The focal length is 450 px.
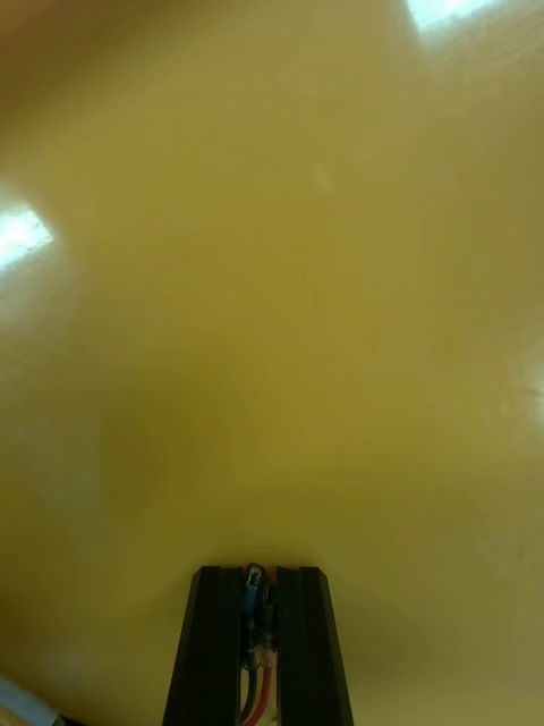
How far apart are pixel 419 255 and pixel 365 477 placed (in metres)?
0.047

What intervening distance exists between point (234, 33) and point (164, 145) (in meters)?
0.020

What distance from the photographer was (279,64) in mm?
72

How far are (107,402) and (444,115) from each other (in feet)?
0.268

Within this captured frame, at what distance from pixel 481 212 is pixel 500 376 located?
0.032m

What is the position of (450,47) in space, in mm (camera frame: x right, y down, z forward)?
(30, -51, 71)

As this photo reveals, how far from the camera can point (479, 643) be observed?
0.370 feet

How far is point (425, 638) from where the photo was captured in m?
0.112

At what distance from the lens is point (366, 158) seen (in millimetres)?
76

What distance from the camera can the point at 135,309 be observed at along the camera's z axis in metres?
0.086

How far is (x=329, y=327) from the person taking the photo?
0.283 feet

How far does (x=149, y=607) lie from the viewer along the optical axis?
0.110 metres

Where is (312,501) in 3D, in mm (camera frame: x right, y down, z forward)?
(11, 31, 99)

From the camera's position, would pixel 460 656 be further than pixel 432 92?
Yes

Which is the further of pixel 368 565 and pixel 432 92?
pixel 368 565

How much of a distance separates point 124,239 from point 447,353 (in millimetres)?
65

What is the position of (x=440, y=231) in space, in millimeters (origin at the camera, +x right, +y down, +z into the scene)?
(32, -24, 80)

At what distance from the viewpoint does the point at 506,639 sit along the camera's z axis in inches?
4.41

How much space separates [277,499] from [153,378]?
3.8 centimetres

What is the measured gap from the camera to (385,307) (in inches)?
3.34
